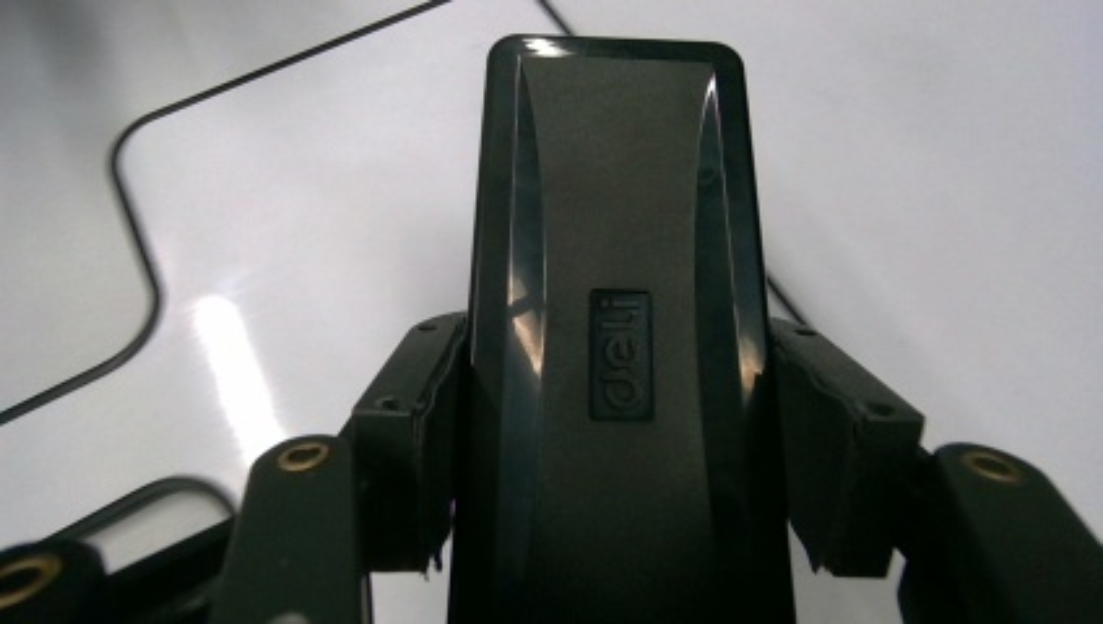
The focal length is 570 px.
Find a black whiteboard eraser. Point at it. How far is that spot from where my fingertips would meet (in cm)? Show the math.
Where the fingertips would meet: at (595, 344), depth ≈ 11.2 cm
Black whiteboard eraser: at (612, 323), depth ≈ 7.8 cm
Forward = object depth - fingertip depth = 7.8 - 11.2 = -3.4 cm
Right of the fingertips ≈ 0.0 cm
Down from the fingertips ≈ -0.5 cm
Total distance = sqrt(forward^2 + right^2 + down^2) = sqrt((-3.4)^2 + 0.0^2 + (-0.5)^2) = 3.4 cm
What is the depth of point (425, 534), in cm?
6.6
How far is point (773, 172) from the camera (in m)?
0.19
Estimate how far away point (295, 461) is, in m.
0.06
